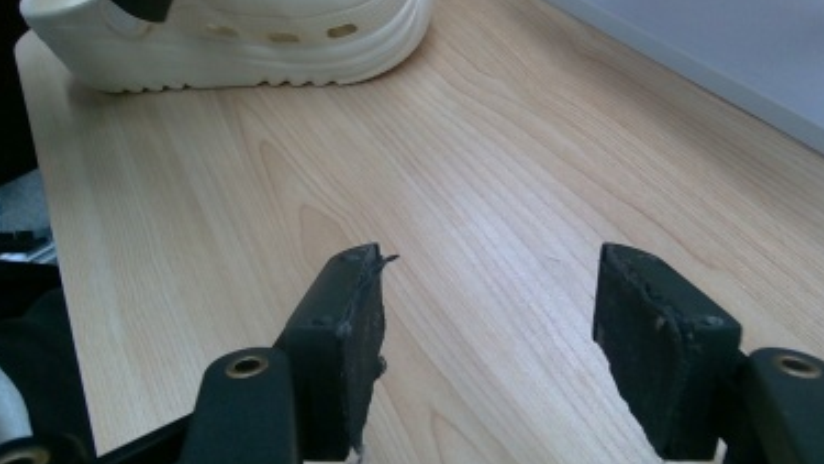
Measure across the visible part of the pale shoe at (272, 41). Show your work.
Actual size: about 23.2 cm
Edge pixels: (45, 41), (418, 41)
Size in pixels = 418 - 45 = 373 px
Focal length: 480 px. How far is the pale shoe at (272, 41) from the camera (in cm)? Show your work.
Distance from the camera = focal length * actual size / size in pixels = 480 * 23.2 / 373 = 29.9 cm
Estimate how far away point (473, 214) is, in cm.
23.0
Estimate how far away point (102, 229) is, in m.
0.264
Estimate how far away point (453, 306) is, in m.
0.208
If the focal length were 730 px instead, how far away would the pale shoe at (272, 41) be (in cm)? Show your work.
Distance from the camera = focal length * actual size / size in pixels = 730 * 23.2 / 373 = 45.4 cm
